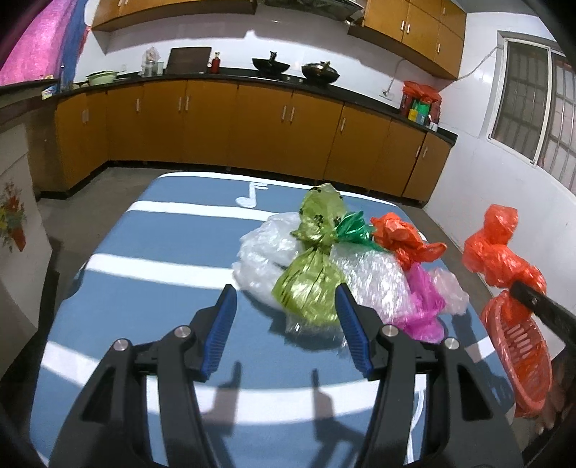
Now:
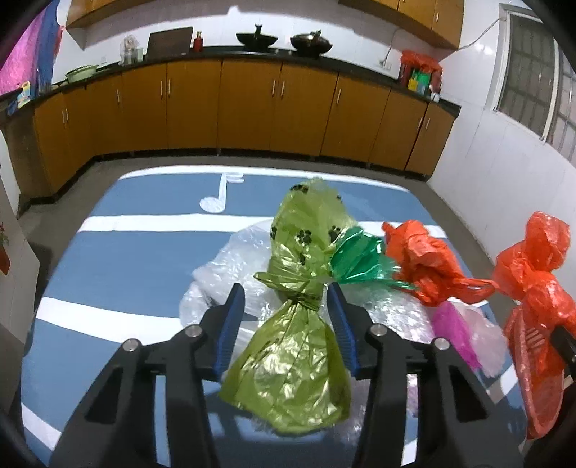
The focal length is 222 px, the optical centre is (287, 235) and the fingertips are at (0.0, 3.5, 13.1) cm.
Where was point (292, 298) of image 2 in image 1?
[313, 246]
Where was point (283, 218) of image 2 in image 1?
[306, 204]
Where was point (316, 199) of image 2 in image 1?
[326, 198]
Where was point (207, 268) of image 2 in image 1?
[253, 233]
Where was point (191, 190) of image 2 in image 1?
[225, 191]
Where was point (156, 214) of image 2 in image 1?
[200, 204]
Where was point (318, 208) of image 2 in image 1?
[327, 204]
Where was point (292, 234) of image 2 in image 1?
[311, 215]
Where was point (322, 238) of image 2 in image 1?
[329, 222]
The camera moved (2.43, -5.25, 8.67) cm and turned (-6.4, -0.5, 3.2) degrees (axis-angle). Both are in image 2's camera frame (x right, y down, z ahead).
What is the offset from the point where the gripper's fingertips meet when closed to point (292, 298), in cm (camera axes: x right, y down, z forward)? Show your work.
Match in image 1: (313, 246)
Lens distortion: small
With the camera's turn undone = (313, 246) rotated by (6.4, 0.5, -3.2) degrees = (315, 220)
Parallax in y = 220 - 298 = -78 px
Pixels from centre = 220 - 235 = -15 px
Depth = (focal length * move down - pixels from centre * move ahead) / parallax = (222 * (-5.25) - (-15) * 8.67) / (-78) = (-1165.5 - (-130.05)) / (-78) = -1035.45 / (-78) = 13.3 cm
Right of the camera = (x - centre x) * depth / focal length = (292 - 287) * 13.3 / 222 = 0.3 cm
Down from the camera = (y - centre y) * depth / focal length = (298 - 235) * 13.3 / 222 = 3.8 cm
From the fingertips = (right, down, depth) - fingertips = (0.3, 3.8, 13.3) - (0.0, 3.5, 13.1) = (0.3, 0.3, 0.2) cm
If I closed now, would that point be between the fingertips? yes
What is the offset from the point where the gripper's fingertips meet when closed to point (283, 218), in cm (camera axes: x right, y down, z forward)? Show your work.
Match in image 1: (306, 204)
Lens distortion: small
With the camera's turn undone = (306, 204) rotated by (6.4, 0.5, -3.2) degrees = (306, 177)
Parallax in y = 177 - 218 = -41 px
Pixels from centre = 177 - 235 = -58 px
Depth = (focal length * move down - pixels from centre * move ahead) / parallax = (222 * (-5.25) - (-58) * 8.67) / (-41) = (-1165.5 - (-502.86)) / (-41) = -662.64 / (-41) = 16.2 cm
Right of the camera = (x - centre x) * depth / focal length = (283 - 287) * 16.2 / 222 = -0.3 cm
Down from the camera = (y - centre y) * depth / focal length = (218 - 235) * 16.2 / 222 = -1.2 cm
From the fingertips = (right, down, depth) - fingertips = (-0.3, -1.2, 16.2) - (0.0, 3.5, 13.1) = (-0.3, -4.7, 3.1) cm
If I closed now, would that point be between the fingertips? no
